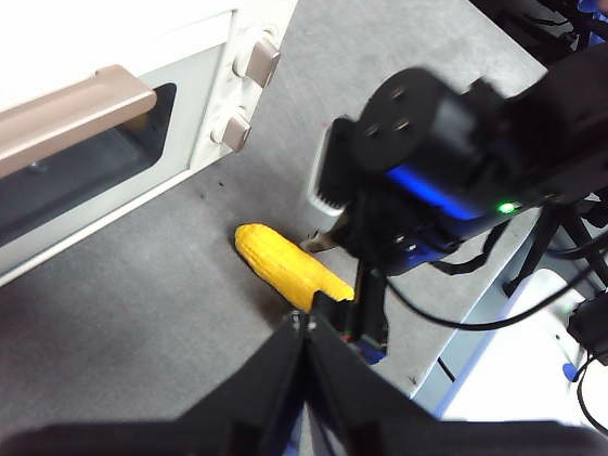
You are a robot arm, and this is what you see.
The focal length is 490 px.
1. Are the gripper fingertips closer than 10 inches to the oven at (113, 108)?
yep
